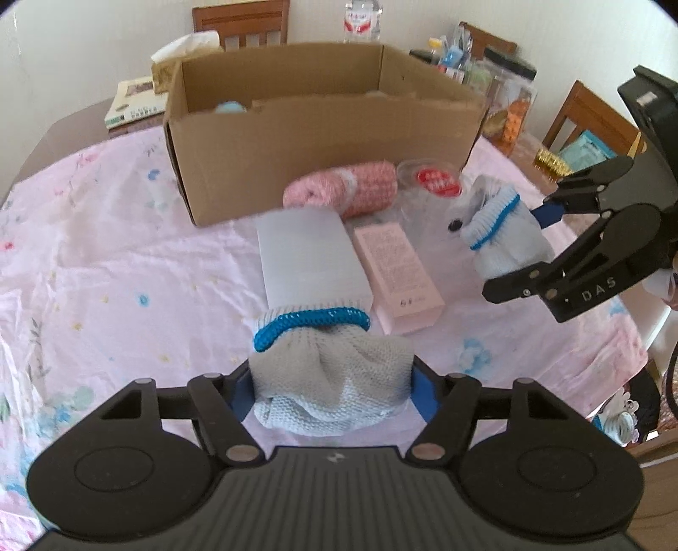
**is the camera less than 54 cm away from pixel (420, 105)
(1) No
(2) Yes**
(2)

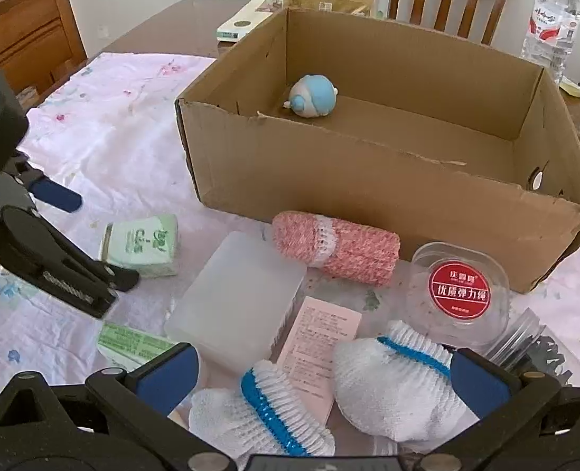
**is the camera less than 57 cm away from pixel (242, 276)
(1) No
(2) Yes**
(2)

